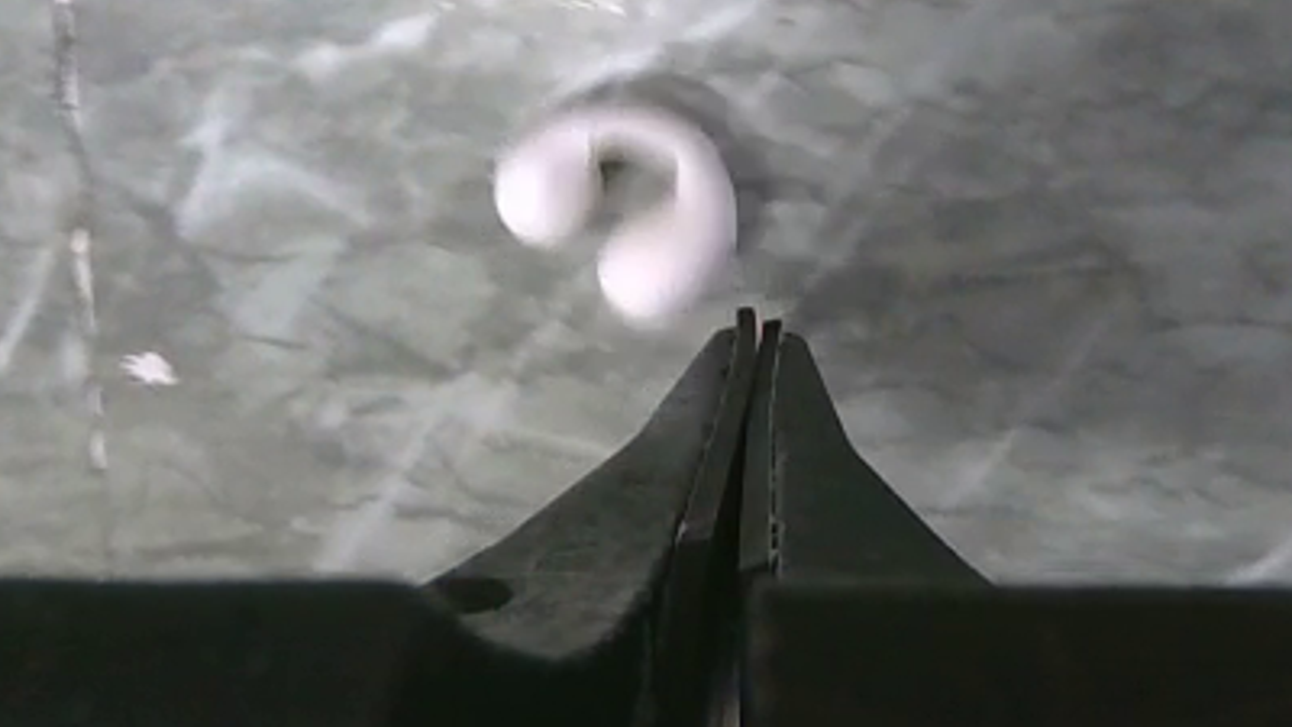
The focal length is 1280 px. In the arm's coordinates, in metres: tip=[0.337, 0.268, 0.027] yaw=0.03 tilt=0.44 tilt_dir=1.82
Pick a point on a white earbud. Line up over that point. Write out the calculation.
White earbud: pixel (666, 256)
Going straight down, the gripper lands at: (770, 308)
Error right in the picture ~ -0.013 m
Error up in the picture ~ 0.008 m
Picture right, in the arm's axes = (cos(yaw), sin(yaw)) = (cos(0.03), sin(0.03)) = (1.000, 0.030)
Picture up, in the arm's axes = (-sin(yaw), cos(yaw)) = (-0.030, 1.000)
Move = error right * picture right + error up * picture up = -0.013 * (1.000, 0.030) + 0.008 * (-0.030, 1.000) = (-0.013, 0.008) m
Goal = tip + move = (0.337, 0.268) + (-0.013, 0.008) = (0.324, 0.276) m
Distance to move = sqrt((-0.013)**2 + 0.008**2) = 0.015 m
Lined up to begin with (within 0.02 m)? 0.015 < 0.02, so yes
